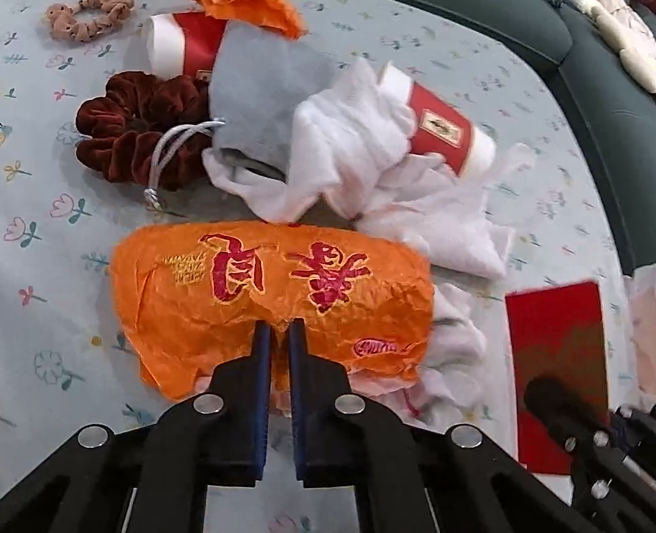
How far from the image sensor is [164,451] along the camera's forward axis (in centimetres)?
6.3

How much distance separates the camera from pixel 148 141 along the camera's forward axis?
0.154m

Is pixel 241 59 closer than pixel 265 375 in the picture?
No

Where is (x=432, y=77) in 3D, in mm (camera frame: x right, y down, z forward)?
(96, -161, 291)

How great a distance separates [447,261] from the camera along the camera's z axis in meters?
0.210

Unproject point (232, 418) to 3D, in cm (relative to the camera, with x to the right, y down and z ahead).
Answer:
(-2.1, 3.5, 8.0)

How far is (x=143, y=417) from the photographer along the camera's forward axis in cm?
14.0

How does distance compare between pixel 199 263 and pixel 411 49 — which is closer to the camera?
pixel 199 263

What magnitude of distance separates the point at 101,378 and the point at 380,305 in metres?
0.123

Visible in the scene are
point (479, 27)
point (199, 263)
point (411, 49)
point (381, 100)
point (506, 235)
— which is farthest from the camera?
point (479, 27)

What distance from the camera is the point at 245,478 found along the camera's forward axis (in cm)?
7.0

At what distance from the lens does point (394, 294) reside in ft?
0.480

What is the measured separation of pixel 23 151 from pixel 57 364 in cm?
12.9

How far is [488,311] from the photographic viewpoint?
218 mm

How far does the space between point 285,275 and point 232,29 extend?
0.146 meters

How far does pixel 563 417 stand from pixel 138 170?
0.723 feet

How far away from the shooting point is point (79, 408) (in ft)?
0.430

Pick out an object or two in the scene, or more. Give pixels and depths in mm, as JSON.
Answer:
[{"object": "orange wrapper", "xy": [272, 301], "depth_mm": 130}]
